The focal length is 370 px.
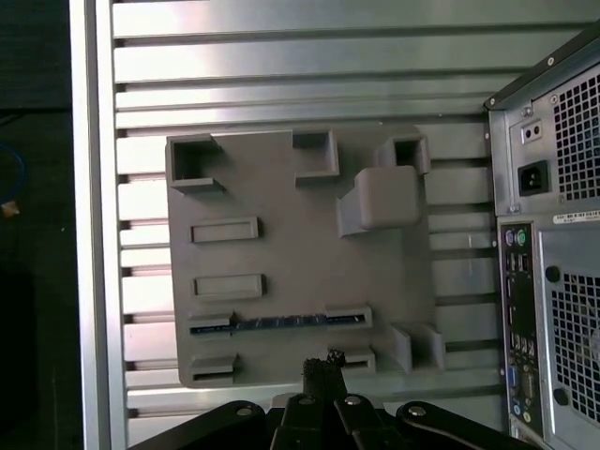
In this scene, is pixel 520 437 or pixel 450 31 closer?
pixel 520 437

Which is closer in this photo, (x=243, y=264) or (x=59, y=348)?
(x=243, y=264)

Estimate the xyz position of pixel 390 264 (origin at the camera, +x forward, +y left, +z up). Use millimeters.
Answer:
(311, -77, -29)

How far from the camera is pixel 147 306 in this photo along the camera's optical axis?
312 mm

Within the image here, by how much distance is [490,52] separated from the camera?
0.326 m

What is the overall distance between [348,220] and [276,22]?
191 mm

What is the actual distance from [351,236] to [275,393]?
14.5 cm

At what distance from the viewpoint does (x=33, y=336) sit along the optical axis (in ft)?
3.566

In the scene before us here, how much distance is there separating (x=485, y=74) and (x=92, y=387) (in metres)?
0.432

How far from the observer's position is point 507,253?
29.9 cm

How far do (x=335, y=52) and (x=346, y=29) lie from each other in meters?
0.023

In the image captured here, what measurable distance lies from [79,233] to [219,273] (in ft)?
0.408

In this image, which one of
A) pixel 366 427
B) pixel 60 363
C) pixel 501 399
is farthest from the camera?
pixel 60 363

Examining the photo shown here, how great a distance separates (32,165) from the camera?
3.636ft

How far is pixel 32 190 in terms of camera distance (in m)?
1.105

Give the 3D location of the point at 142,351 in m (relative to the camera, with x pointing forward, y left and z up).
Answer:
(0.310, 0.131, -0.102)

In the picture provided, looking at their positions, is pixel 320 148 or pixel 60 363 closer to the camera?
pixel 320 148

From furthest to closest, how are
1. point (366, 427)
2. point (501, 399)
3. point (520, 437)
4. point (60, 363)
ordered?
point (60, 363) > point (501, 399) > point (520, 437) > point (366, 427)

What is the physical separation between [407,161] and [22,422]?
1337 millimetres

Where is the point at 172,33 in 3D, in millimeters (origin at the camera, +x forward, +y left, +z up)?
(320, 110, 171)

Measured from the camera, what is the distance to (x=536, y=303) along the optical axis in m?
0.262

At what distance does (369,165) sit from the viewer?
0.313 m

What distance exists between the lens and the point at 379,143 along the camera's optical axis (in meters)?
0.314
